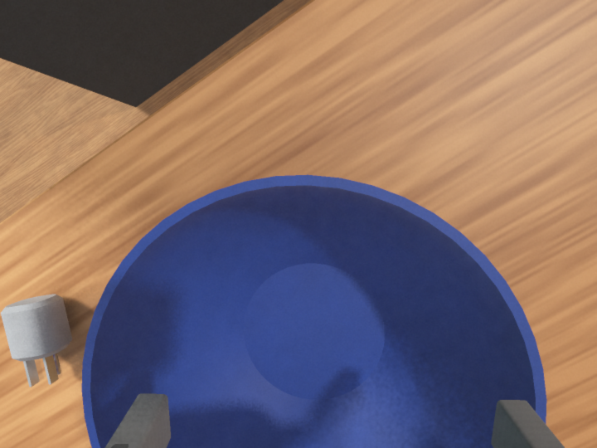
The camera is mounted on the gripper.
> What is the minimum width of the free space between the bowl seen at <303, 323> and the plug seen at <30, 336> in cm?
About 7.2 centimeters.
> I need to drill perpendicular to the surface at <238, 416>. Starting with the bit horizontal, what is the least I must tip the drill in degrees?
About 43°.
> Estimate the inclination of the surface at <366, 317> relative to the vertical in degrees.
About 90°.
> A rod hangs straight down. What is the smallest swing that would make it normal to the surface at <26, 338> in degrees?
About 3°.
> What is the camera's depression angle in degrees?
About 81°.
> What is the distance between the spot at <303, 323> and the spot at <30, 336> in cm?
About 15.6 centimeters.
